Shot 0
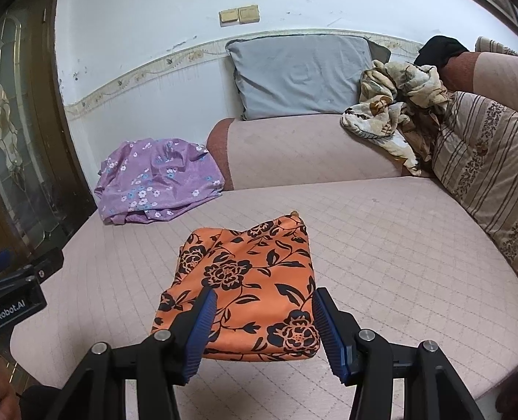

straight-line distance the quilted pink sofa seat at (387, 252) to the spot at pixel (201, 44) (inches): 40.5
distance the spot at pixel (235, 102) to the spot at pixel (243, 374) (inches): 37.5
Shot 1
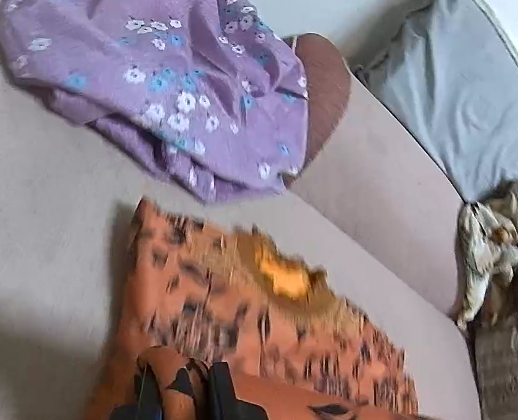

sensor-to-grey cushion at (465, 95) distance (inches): 28.3
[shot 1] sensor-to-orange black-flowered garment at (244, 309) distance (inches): 13.4
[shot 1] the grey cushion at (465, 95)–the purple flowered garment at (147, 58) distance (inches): 26.7
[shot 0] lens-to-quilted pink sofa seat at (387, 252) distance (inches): 15.6
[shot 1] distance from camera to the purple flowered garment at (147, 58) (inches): 15.2
